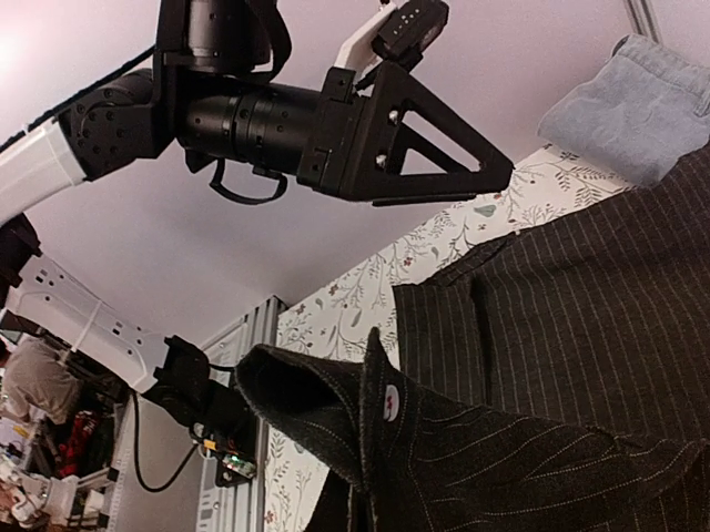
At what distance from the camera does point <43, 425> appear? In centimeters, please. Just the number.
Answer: 182.8
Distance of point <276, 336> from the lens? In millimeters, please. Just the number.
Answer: 559
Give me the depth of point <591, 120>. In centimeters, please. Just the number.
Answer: 33.5
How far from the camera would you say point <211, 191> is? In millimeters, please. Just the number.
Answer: 499
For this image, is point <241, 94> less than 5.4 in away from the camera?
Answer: no
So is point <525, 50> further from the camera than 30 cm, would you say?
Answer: yes
